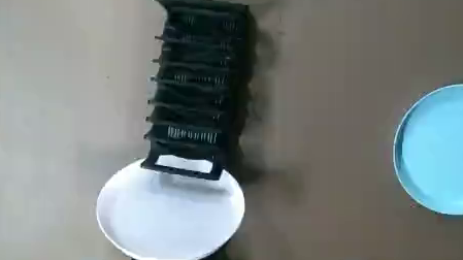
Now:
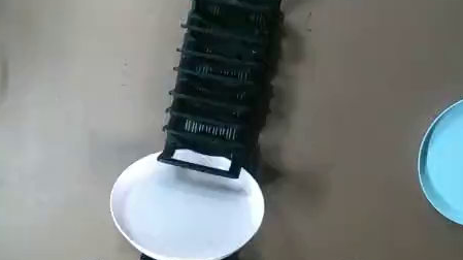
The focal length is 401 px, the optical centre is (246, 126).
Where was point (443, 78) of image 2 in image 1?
[413, 73]
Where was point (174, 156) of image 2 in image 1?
[158, 162]
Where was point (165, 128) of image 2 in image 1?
[147, 136]
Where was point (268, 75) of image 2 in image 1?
[244, 80]
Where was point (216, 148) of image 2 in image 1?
[197, 152]
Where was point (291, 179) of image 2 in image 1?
[272, 178]
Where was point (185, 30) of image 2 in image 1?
[161, 41]
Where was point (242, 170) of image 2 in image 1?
[224, 172]
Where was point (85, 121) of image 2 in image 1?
[72, 133]
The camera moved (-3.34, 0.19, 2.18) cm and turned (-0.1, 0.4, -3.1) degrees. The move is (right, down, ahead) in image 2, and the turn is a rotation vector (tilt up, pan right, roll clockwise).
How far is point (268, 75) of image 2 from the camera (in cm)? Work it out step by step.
Same point in image 1: (244, 80)
Lens distortion: small
With the camera's turn undone = (244, 80) rotated by (0.1, -0.4, 3.1) degrees = (244, 79)
Shift in x = 244 - 268 = -24 px
Pixels from centre = 244 - 246 = -2 px
Depth = (focal length × move right - pixels from centre × move ahead) / shift = (401 × (-3.34) - (-2) × 2.18) / (-24) = (-1339.34 - (-4.36)) / (-24) = -1334.98 / (-24) = 55.6 cm
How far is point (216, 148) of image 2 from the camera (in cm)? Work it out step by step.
Same point in image 1: (197, 152)
Lens distortion: small
With the camera's turn undone = (197, 152) rotated by (0.1, -0.4, 3.1) degrees = (193, 149)
Shift in x = 193 - 216 = -23 px
Pixels from centre = 193 - 246 = -53 px
Depth = (focal length × move right - pixels from centre × move ahead) / shift = (401 × (-3.34) - (-53) × 2.18) / (-23) = (-1339.34 - (-115.54)) / (-23) = -1223.8 / (-23) = 53.2 cm
